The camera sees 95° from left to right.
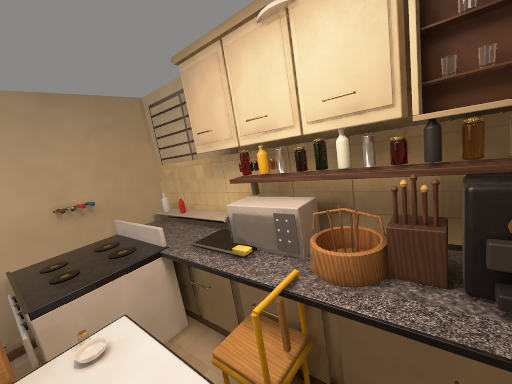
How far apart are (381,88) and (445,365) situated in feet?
4.671

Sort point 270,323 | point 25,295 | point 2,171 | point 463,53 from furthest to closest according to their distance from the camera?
point 2,171 > point 25,295 > point 270,323 > point 463,53

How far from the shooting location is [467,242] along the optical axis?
105.3 cm

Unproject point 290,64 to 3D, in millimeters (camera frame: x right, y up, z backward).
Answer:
(233, 861, -1595)

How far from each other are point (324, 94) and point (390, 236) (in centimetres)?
93.0

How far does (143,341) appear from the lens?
1.406 m

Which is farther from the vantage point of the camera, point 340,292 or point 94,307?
point 94,307

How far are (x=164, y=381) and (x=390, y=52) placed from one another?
6.568ft

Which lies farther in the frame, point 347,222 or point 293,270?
point 347,222

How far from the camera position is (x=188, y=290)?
2.569 meters

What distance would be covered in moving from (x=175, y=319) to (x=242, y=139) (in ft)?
6.382

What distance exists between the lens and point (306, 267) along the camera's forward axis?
62.86 inches

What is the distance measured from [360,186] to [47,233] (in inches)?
132.75

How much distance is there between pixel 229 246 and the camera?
207.4 centimetres

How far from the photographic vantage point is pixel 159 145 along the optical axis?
3.572 metres

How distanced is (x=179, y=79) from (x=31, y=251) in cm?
258.3

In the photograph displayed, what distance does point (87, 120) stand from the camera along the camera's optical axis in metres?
3.027

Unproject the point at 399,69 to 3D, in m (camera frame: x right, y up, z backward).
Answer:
(0.752, 0.642, -1.239)

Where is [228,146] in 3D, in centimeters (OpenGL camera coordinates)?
(-24.9, 41.3, -214.2)

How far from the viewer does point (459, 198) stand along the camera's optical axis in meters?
1.466

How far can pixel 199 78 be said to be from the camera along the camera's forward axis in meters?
2.137

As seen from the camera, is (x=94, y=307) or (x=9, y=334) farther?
(x=9, y=334)

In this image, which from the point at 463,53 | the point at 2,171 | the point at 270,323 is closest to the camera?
the point at 463,53
